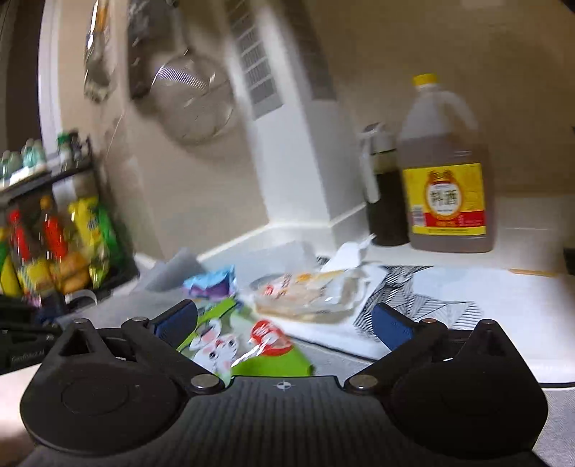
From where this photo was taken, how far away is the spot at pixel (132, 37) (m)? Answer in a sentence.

From the lens, the spot at pixel (132, 37) is about 0.304 m away.

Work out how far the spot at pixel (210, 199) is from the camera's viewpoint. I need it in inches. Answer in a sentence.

The spot at pixel (210, 199) lies at roughly 18.1 in from the camera.

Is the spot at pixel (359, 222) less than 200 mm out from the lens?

No

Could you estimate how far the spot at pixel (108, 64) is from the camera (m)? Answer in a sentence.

The spot at pixel (108, 64) has a depth from the camera of 0.343 m.

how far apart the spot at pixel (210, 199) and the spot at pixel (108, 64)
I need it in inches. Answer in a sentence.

The spot at pixel (108, 64) lies at a distance from the spot at pixel (210, 199) of about 13.8 in.

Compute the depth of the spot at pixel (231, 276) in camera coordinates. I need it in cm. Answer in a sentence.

Along the camera's viewing axis, the spot at pixel (231, 276) is 37.7 cm out.

